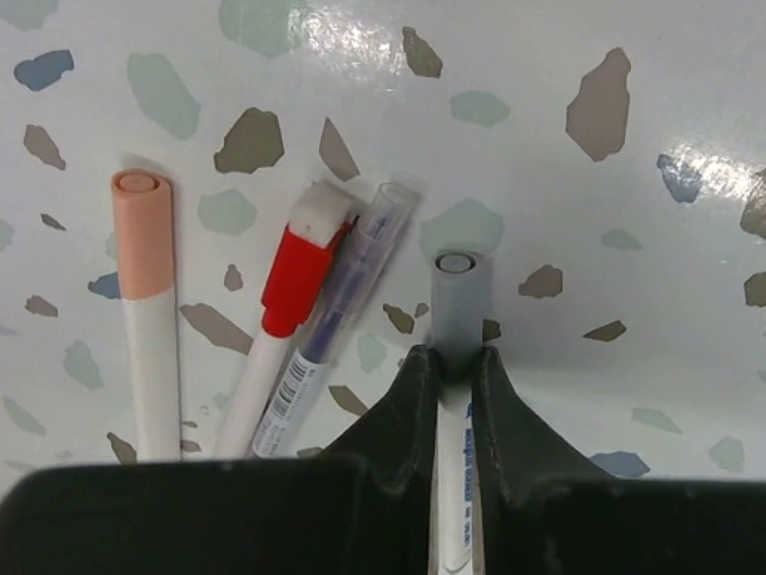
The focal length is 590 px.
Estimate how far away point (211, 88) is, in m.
0.120
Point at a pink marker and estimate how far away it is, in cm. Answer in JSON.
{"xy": [141, 190], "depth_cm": 12.9}
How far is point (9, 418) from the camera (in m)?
0.204
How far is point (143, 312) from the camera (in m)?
0.147
